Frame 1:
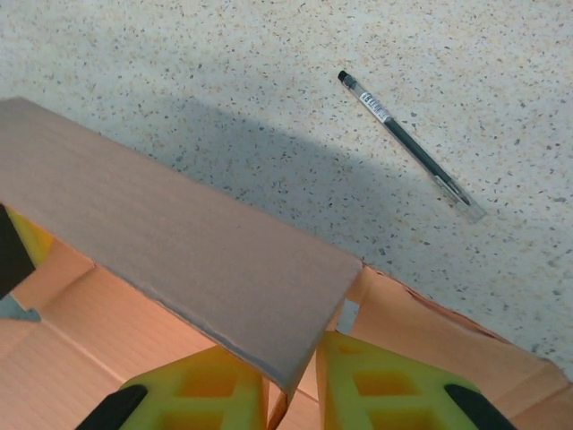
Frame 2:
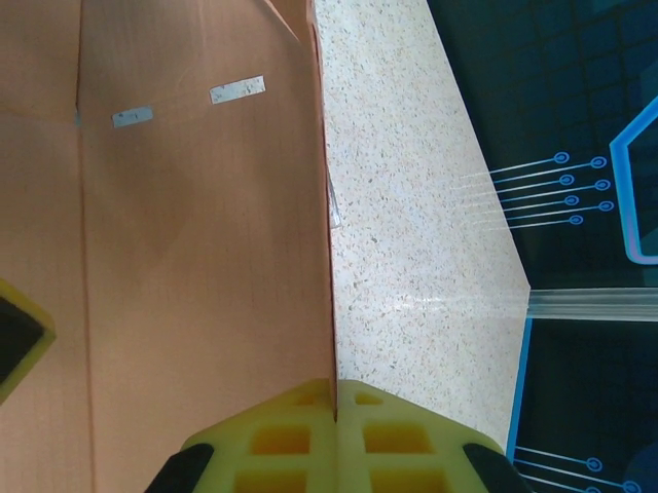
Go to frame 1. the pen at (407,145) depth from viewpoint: 9.4 in.
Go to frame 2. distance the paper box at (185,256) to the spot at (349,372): 6.5 in.
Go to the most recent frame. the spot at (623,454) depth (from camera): 20.2 in.
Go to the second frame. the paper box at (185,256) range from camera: 5.9 in.
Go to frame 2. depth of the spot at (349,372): 10.9 in.
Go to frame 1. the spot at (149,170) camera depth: 4.1 in.
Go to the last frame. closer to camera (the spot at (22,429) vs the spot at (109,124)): The spot at (22,429).
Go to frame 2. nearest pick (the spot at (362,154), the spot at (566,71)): The spot at (362,154).
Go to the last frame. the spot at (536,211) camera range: 23.5 in.
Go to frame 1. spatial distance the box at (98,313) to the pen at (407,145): 8.4 in.
